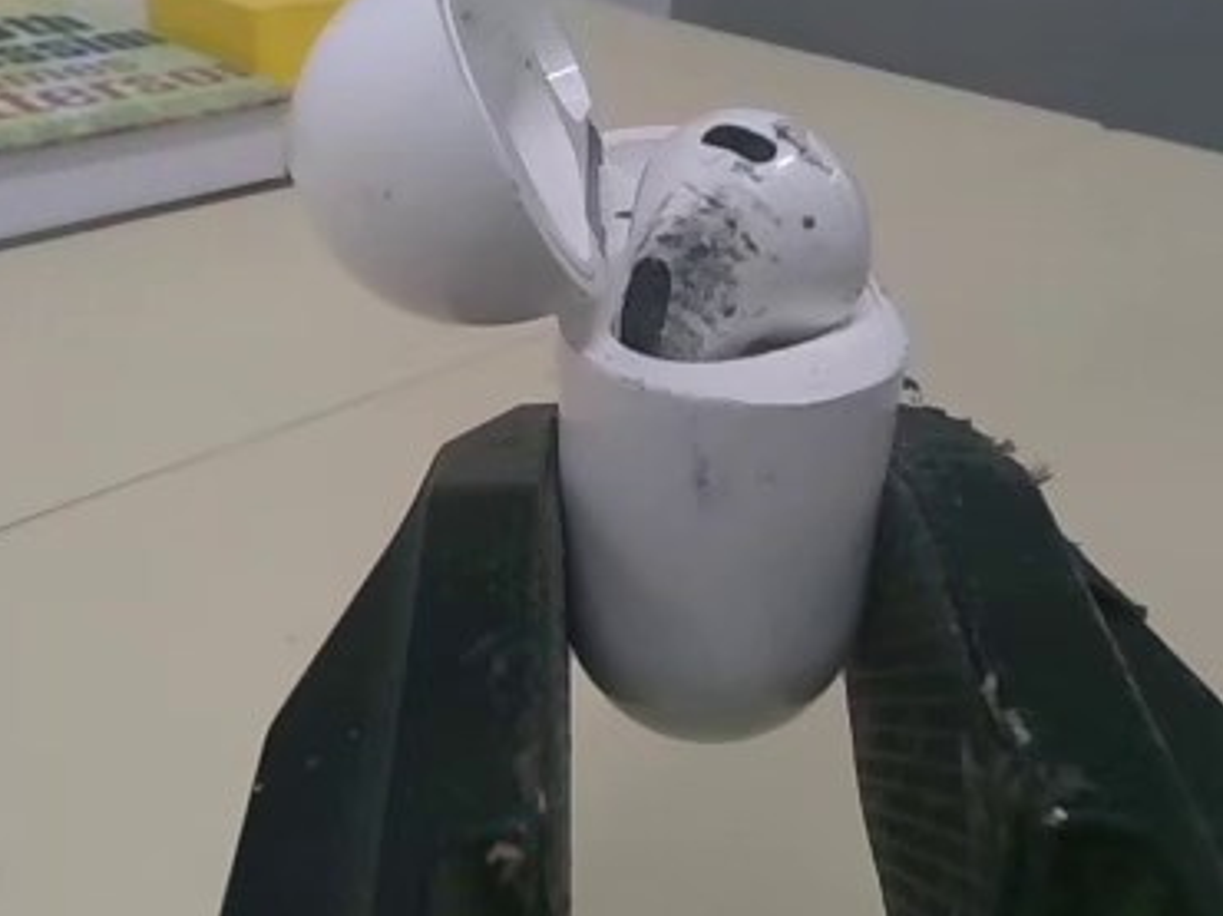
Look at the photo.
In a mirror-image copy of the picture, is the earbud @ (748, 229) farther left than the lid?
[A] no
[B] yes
[B] yes
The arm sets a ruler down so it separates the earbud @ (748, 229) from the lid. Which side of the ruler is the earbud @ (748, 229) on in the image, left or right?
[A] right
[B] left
[A] right
